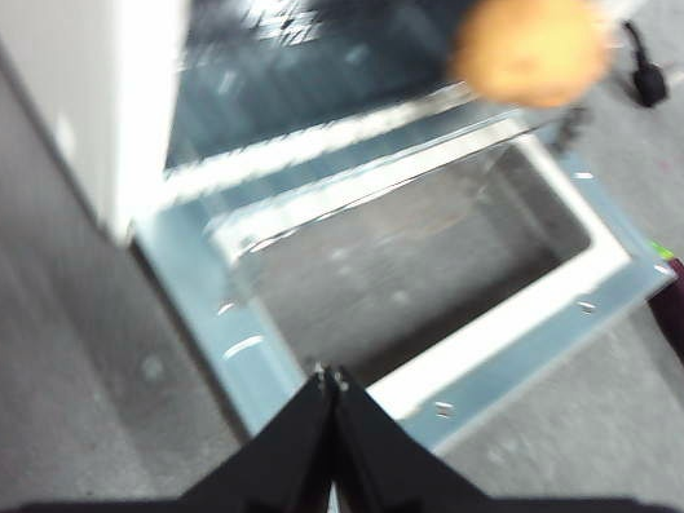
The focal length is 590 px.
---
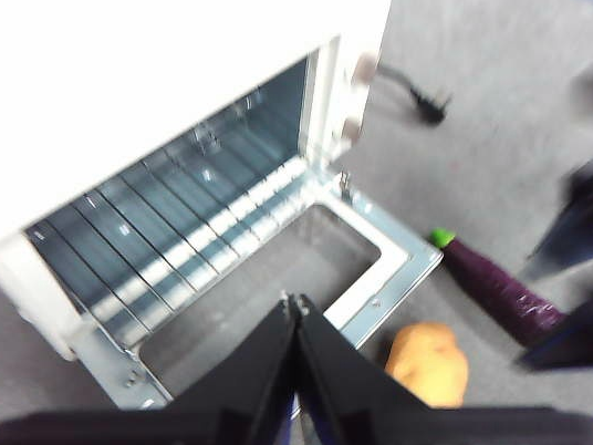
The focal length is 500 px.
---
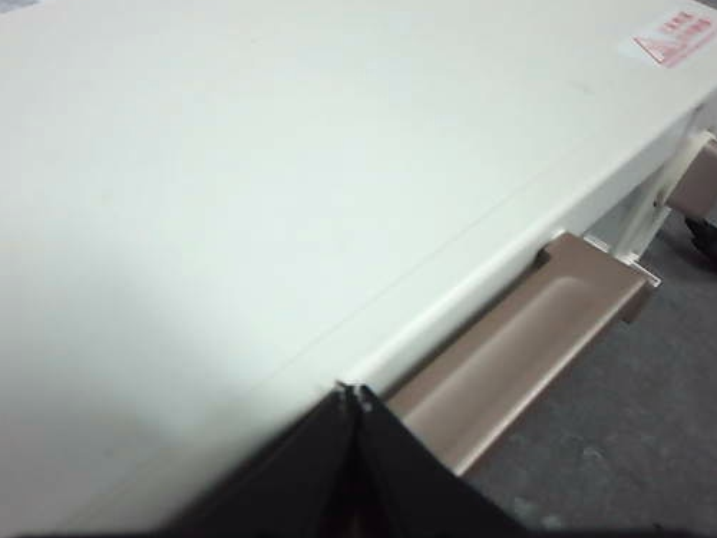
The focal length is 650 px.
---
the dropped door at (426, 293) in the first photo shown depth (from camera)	36 centimeters
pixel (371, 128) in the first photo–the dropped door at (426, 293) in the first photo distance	11 centimeters
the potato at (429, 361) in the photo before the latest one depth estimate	40 centimeters
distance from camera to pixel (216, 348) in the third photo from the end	25 centimeters
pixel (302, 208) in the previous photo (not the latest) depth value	50 centimeters
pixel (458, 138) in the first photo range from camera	38 centimeters
